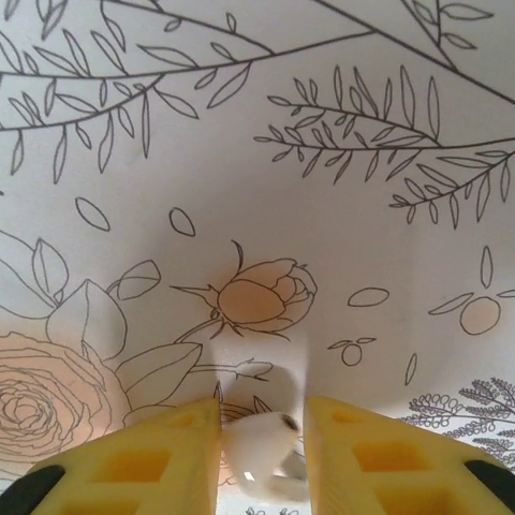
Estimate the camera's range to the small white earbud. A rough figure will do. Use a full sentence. In camera coordinates, the small white earbud has a depth of 94 millimeters.
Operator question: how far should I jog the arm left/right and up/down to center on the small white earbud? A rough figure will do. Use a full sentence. Aligning the claw with the small white earbud in the end effector's frame takes 1 millimeter to the left and 6 millimeters down.
